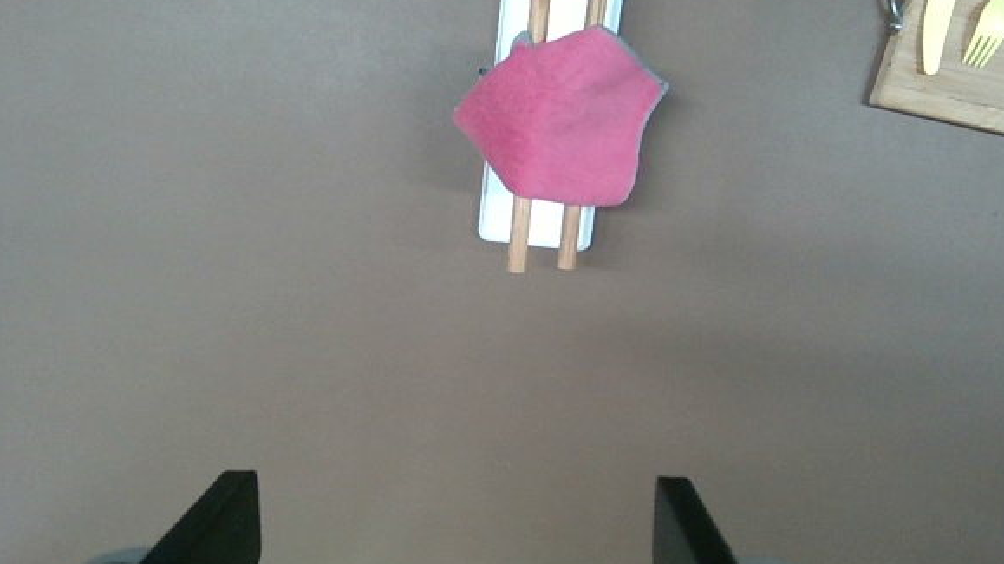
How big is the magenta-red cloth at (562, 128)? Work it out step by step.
Physical span ≈ 13.5 cm
Endpoints: (506, 185), (636, 55)
Apparent span = √((636 − 506)² + (185 − 55)²) = 184 px
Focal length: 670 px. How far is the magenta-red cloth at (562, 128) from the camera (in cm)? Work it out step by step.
Depth = focal length × physical span ÷ apparent span = 670 × 13.5 ÷ 184 = 49.2 cm
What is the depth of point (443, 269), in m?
0.65
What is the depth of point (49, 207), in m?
0.66
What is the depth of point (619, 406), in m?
0.67
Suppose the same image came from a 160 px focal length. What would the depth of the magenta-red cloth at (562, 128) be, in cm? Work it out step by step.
Depth = focal length × physical span ÷ apparent span = 160 × 13.5 ÷ 184 = 11.7 cm
